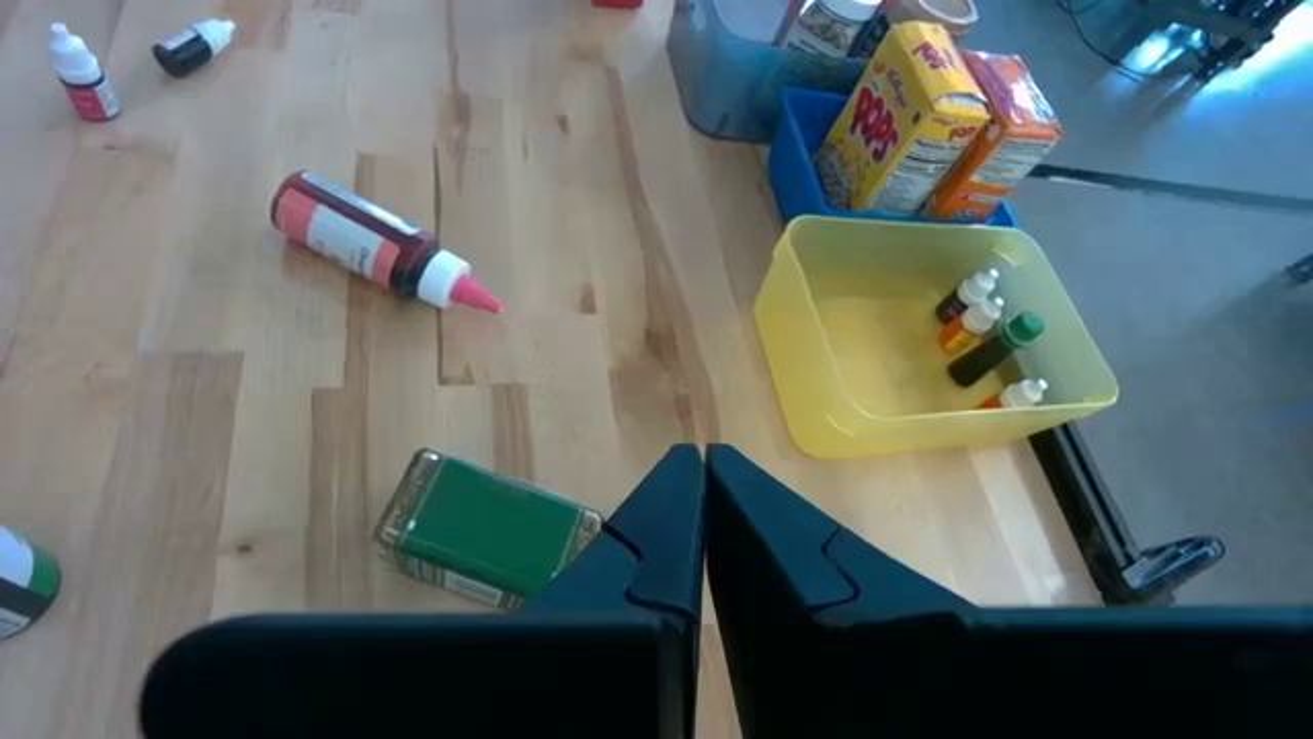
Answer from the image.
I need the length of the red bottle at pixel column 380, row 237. About 12 centimeters.
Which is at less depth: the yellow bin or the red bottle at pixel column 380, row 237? The red bottle.
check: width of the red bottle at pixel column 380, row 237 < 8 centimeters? Yes.
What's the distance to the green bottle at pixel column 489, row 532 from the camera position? About 26 centimeters.
